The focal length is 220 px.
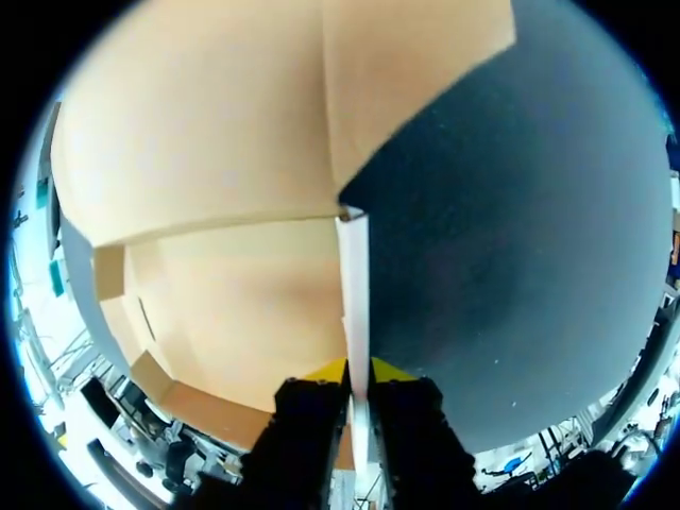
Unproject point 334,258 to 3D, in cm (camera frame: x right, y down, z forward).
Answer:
(-0.9, -0.6, 9.4)

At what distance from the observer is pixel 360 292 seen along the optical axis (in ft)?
0.217

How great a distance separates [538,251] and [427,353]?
0.079 meters

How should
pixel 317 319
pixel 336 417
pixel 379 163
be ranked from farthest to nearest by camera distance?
pixel 317 319 → pixel 379 163 → pixel 336 417

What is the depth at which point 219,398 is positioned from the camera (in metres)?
0.139

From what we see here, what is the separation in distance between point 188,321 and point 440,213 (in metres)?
0.161

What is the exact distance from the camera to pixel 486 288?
0.093 metres

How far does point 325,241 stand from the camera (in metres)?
0.092

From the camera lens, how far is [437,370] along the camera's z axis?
0.111 m

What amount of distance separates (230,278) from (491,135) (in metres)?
0.143

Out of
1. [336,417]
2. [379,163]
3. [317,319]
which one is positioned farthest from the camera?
[317,319]

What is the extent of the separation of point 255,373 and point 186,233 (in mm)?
95

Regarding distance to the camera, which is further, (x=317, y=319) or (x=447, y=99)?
(x=317, y=319)

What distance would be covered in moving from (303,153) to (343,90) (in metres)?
0.032

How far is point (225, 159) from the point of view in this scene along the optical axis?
0.262ft

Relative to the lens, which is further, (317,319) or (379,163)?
(317,319)

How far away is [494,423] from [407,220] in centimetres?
18.3

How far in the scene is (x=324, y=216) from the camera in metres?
0.088

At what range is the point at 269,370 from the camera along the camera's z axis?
120mm

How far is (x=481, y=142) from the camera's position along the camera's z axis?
0.072 meters

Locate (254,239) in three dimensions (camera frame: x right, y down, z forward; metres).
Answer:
(-0.046, -0.015, 0.094)

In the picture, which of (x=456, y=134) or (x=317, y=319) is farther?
(x=317, y=319)

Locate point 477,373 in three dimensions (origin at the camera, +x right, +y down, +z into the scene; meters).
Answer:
(0.074, 0.061, 0.110)
